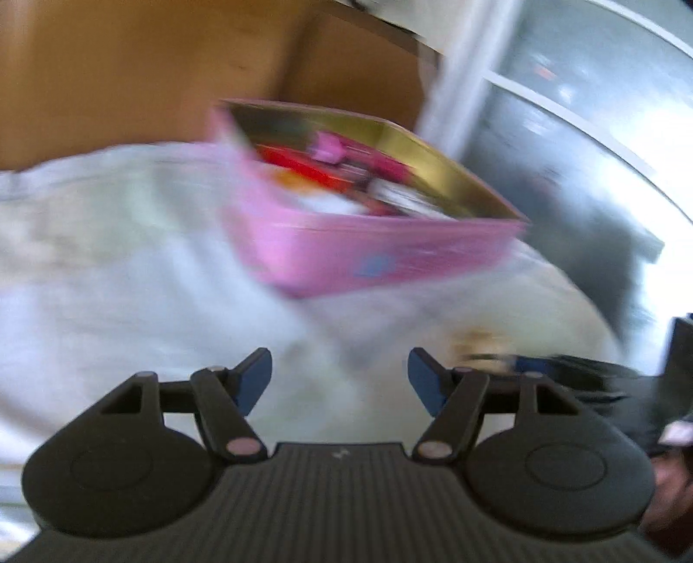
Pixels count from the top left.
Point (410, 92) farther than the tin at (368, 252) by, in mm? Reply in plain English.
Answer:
It's 328 mm farther away.
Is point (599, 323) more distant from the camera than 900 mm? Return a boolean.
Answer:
False
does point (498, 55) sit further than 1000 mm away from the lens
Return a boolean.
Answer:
False
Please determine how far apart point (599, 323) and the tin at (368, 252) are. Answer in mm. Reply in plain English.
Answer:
roughly 426 mm
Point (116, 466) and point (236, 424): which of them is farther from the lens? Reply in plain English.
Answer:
Point (236, 424) is further.
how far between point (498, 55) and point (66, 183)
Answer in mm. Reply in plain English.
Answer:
Just about 747 mm.
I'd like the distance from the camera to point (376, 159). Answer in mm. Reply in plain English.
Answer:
Depth: 341 mm.
